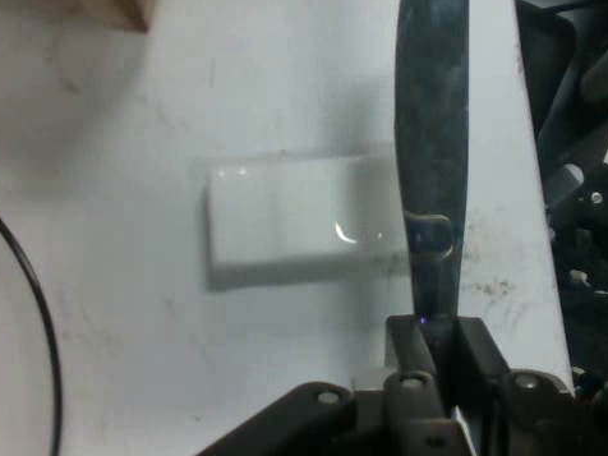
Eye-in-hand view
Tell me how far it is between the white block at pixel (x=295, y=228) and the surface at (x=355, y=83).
The Euclidean distance from the white block at pixel (x=295, y=228) to the surface at (x=355, y=83) measures 56 mm.
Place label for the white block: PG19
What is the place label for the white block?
The place label for the white block is PG19.
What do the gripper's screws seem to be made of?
The screws seem to be made of metal.
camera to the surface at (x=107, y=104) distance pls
Along the camera's viewing axis, the surface at (x=107, y=104) is 251 mm out.
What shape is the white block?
The white block is rectangular.
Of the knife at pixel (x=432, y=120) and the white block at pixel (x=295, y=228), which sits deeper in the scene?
When the knife at pixel (x=432, y=120) and the white block at pixel (x=295, y=228) are compared by camera distance, the farther is the white block.
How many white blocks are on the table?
One
